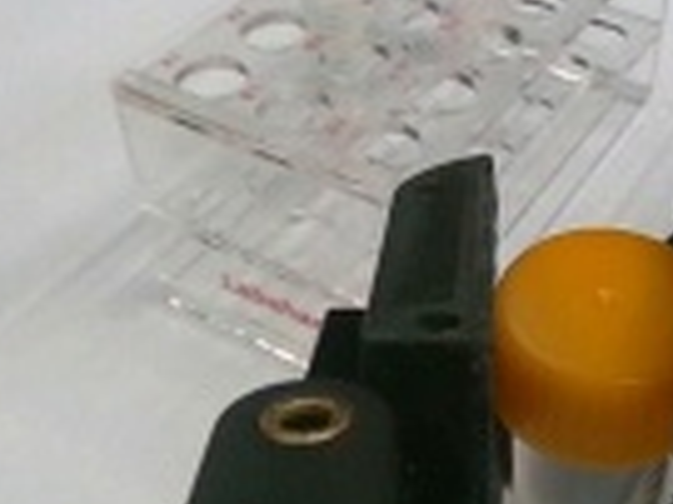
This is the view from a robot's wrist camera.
### quick check: pixel (117, 27) or pixel (396, 122) closer to cam? Answer in a sentence.
It's pixel (396, 122).

### How far does pixel (241, 157) lie from the point of view of this shot? (in mm) Tell me briefly.
262 millimeters or so.

### Range to pixel (525, 212)? (in mm) Answer in a sentence.
The camera is 323 millimeters from pixel (525, 212).

### which one closer to camera, pixel (191, 137) or pixel (446, 227)? Answer in a sentence.
The nearer one is pixel (446, 227).

### What depth would a depth sensor at the camera report for pixel (157, 37)? (in mm) Tell me briefly.
Roughly 400 millimeters.

